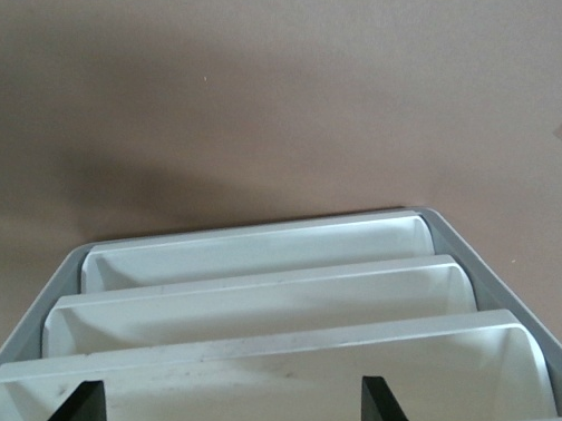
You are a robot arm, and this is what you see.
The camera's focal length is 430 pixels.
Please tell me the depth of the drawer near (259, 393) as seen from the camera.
0.205 m.
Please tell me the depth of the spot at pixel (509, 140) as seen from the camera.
It's roughly 0.326 m from the lens.
